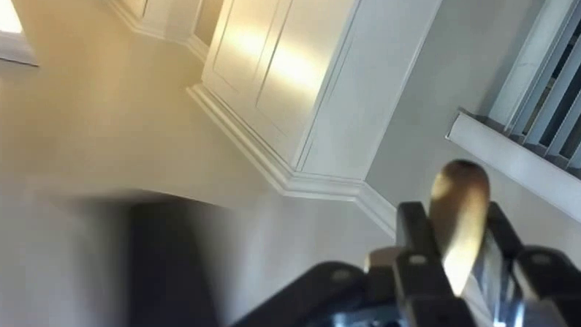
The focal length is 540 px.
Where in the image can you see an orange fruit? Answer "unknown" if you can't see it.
unknown
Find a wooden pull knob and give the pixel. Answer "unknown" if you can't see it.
column 461, row 196
